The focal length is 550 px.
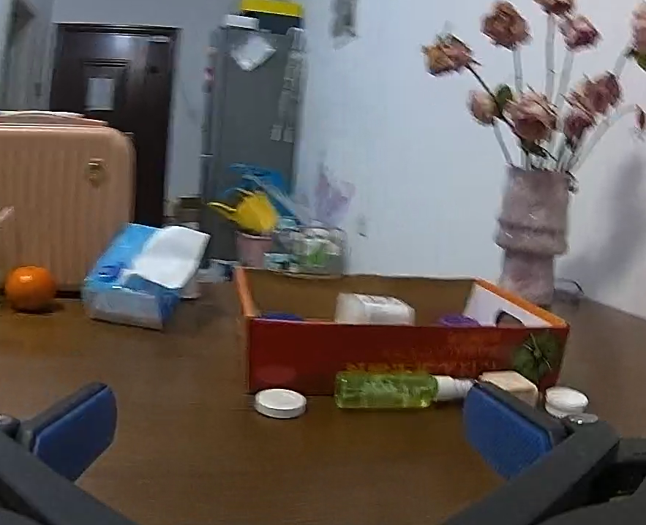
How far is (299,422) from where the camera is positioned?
1.397 feet

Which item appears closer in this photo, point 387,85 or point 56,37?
point 387,85

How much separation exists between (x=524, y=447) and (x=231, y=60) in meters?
3.344

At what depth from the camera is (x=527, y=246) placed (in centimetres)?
89.0

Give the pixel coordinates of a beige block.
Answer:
[515,384]

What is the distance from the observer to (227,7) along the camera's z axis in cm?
463.1

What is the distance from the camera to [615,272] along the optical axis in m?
0.959

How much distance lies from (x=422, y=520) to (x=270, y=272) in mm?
417

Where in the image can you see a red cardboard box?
(403, 354)

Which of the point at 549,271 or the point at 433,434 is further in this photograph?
the point at 549,271

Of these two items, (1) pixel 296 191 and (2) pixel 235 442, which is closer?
(2) pixel 235 442

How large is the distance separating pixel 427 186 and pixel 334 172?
3.216ft

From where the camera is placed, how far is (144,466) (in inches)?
13.02

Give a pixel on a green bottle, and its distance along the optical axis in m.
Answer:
[387,389], 0.454 m

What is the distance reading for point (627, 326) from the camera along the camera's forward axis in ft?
2.609

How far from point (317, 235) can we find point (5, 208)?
182.4 centimetres

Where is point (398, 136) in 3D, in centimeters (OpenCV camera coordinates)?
(28.0, -46.3, 196.7)

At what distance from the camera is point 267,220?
2.865 metres

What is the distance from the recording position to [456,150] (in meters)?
1.587

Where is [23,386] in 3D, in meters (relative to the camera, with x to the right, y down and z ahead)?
(-0.258, 0.109, 0.414)
